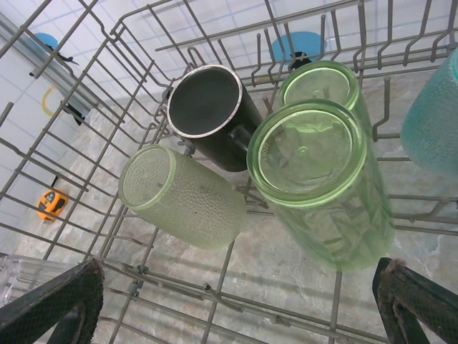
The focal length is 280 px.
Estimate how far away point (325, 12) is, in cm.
36.6
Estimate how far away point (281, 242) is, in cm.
30.6
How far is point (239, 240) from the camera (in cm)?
32.9
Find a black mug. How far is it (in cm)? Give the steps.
Location: (212, 111)
Edge pixels: (195, 147), (243, 86)
Apparent span = sqrt((243 - 195)^2 + (147 - 86)^2) = 78 px
Real span ≈ 7.2 cm
Distance = focal length * real span / apparent span = 280 * 7.2 / 78 = 25.8 cm
